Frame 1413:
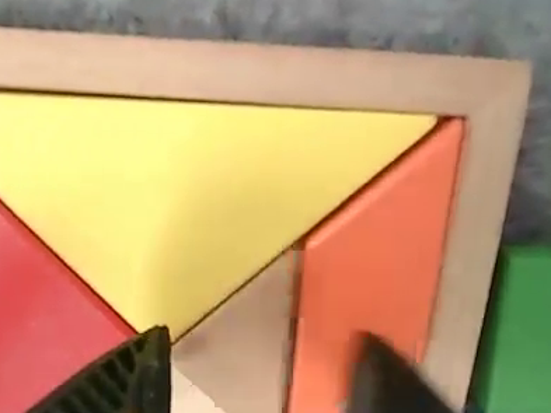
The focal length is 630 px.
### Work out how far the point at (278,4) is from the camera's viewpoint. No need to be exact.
12 centimeters

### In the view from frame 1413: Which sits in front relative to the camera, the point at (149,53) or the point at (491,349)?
the point at (149,53)

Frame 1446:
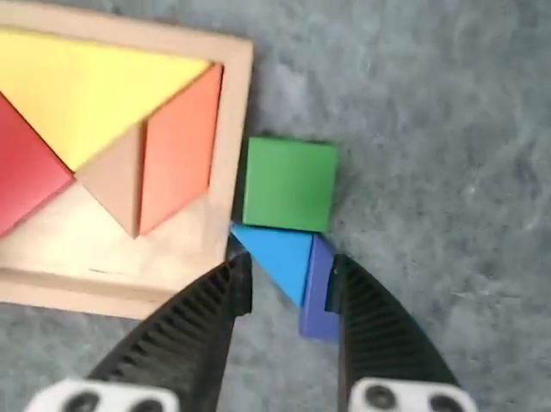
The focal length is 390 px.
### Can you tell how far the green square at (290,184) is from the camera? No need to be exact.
16 centimeters

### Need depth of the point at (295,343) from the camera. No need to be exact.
18 centimeters

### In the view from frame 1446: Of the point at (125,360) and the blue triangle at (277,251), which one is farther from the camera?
the blue triangle at (277,251)

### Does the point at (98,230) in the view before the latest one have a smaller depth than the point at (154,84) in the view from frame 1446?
yep

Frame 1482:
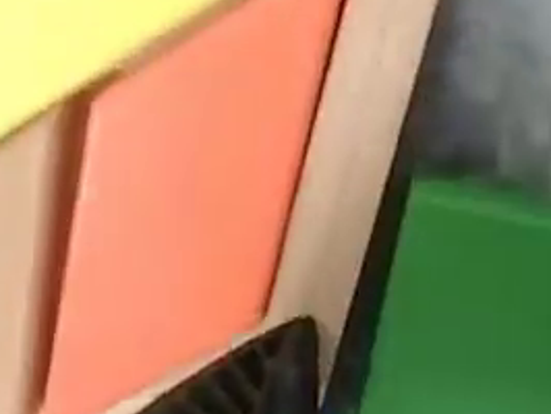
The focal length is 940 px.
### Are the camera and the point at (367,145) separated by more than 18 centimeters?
nope

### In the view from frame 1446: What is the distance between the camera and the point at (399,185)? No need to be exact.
17 centimeters

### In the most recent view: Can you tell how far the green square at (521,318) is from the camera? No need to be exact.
12 centimeters

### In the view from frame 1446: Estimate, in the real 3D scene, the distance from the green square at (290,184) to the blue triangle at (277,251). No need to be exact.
3 centimeters

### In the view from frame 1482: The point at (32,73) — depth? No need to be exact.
11 centimeters

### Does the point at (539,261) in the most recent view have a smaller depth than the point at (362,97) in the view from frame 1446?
yep

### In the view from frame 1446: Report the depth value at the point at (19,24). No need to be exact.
14 centimeters

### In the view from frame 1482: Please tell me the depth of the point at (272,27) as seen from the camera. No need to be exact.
11 centimeters

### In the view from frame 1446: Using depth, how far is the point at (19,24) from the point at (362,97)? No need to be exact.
13 centimeters

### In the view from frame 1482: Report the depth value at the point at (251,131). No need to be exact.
11 centimeters

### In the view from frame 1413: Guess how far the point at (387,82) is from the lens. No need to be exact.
11 centimeters

